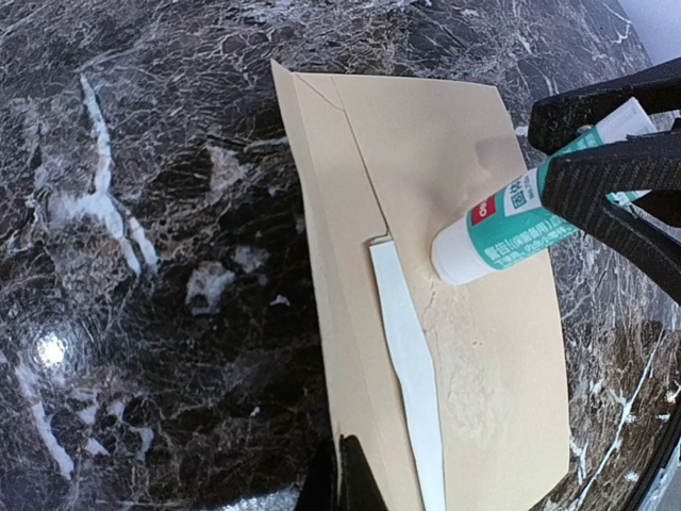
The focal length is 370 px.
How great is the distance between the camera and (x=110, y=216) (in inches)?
3.68

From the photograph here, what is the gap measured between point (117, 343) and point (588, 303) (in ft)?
0.74

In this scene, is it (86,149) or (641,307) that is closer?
(86,149)

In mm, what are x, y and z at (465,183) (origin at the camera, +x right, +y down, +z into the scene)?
(55, -30, 142)

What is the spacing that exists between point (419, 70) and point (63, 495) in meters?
0.21

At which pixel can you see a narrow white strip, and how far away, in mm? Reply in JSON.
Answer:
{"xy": [410, 373], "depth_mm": 122}

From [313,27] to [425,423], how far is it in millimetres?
157

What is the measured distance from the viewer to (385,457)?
11.6 cm

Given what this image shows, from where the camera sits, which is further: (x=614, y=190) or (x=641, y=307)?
(x=641, y=307)

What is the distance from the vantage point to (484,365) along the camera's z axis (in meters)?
0.14

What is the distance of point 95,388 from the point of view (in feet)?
0.28

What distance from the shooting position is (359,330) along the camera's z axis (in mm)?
117

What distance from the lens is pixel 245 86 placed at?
112 millimetres

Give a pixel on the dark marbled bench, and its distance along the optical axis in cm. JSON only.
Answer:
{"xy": [161, 267], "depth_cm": 9.8}

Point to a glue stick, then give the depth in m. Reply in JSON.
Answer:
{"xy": [511, 218], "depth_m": 0.097}

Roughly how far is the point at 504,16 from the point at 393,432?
9.26 inches

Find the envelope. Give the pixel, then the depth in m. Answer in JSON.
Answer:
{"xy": [426, 139], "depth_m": 0.136}

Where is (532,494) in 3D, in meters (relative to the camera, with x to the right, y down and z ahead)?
(0.108, 0.128, 0.147)

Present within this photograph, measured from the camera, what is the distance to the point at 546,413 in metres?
0.15

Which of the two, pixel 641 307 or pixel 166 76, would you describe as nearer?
pixel 166 76

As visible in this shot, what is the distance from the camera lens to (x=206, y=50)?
108mm
